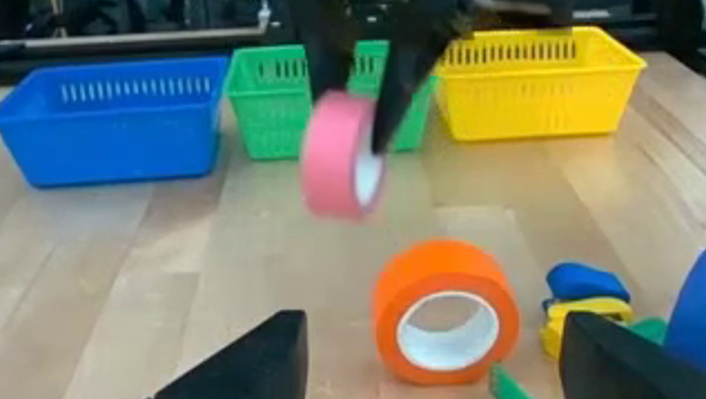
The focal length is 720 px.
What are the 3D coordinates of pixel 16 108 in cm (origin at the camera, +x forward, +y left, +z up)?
(52.5, 24.3, 6.6)

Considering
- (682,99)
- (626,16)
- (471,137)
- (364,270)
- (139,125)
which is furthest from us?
(626,16)

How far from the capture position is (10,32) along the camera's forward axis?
2178mm

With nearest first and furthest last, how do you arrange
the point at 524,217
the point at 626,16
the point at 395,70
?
the point at 395,70 < the point at 524,217 < the point at 626,16

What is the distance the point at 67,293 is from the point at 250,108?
0.180m

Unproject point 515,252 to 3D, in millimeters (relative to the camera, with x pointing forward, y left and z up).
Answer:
(407, -92, -30)

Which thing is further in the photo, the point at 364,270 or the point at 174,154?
the point at 174,154

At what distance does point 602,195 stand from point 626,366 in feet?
1.316

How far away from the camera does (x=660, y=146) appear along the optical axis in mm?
527

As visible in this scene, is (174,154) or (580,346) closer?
(580,346)

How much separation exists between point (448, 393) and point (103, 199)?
0.947 feet

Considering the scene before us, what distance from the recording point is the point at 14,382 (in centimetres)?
32.7

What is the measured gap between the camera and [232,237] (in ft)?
1.439

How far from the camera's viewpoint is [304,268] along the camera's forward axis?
15.91 inches

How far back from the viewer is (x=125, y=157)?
0.498 metres

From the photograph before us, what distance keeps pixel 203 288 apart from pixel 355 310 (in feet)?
0.282

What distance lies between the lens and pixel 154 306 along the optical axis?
1.238 ft

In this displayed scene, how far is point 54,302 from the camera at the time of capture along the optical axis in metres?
0.386

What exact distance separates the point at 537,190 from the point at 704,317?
0.207 meters

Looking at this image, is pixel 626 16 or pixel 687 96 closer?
pixel 687 96

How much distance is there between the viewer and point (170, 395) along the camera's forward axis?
0.075 metres

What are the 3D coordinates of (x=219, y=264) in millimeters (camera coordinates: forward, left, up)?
(411, 76, -37)

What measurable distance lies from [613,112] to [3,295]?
42.6 centimetres
